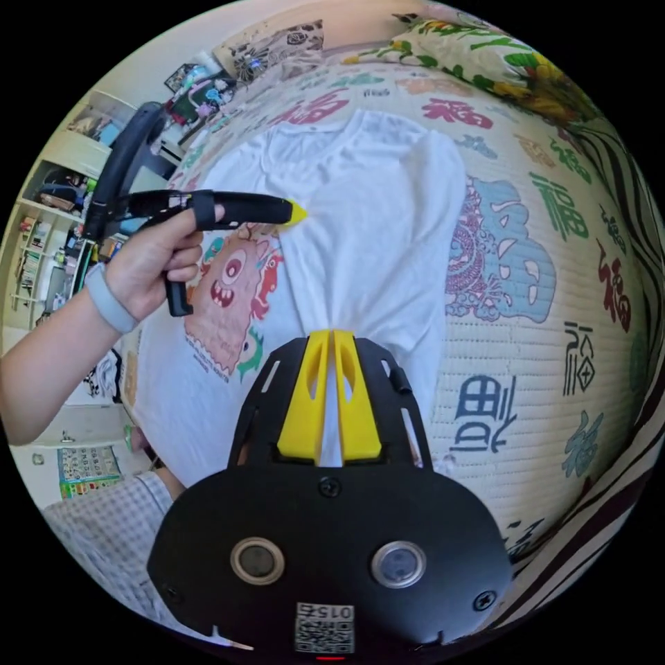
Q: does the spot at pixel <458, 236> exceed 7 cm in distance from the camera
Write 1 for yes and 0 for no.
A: 1
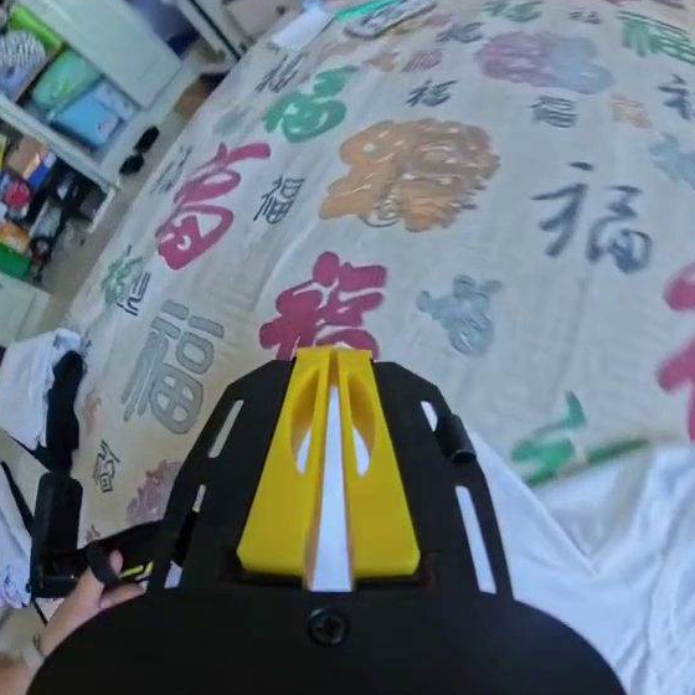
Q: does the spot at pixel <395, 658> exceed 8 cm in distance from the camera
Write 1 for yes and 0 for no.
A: 0
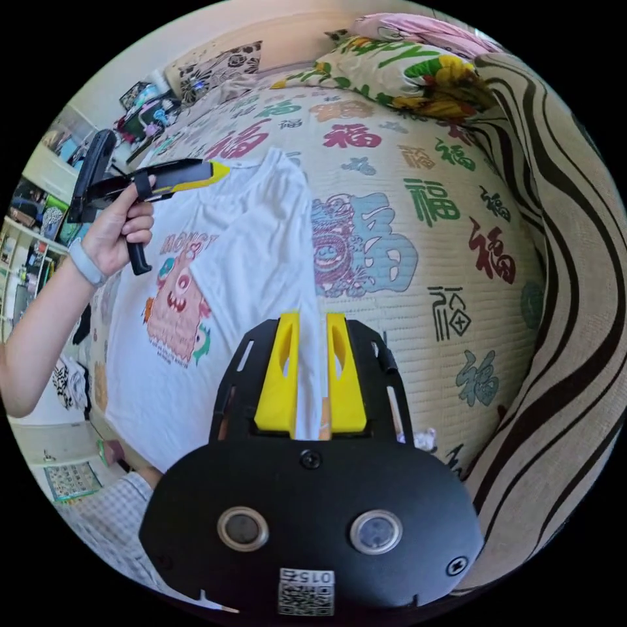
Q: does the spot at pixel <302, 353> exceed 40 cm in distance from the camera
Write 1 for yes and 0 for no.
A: 0
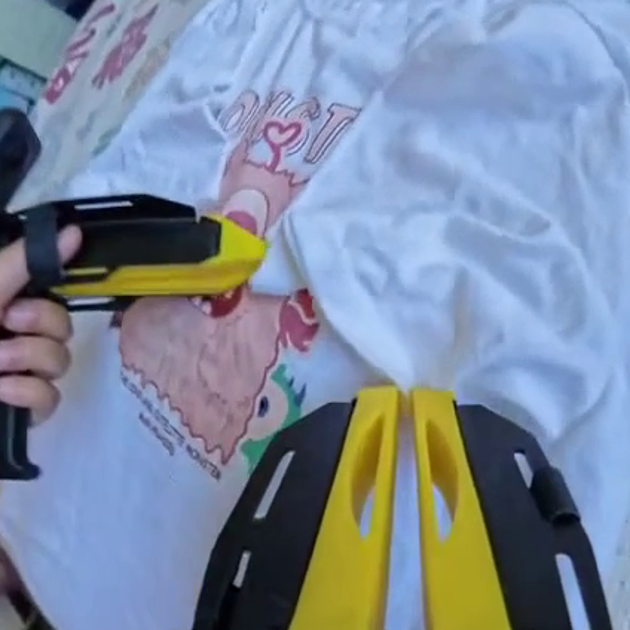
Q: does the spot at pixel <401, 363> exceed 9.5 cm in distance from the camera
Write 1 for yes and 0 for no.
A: 1
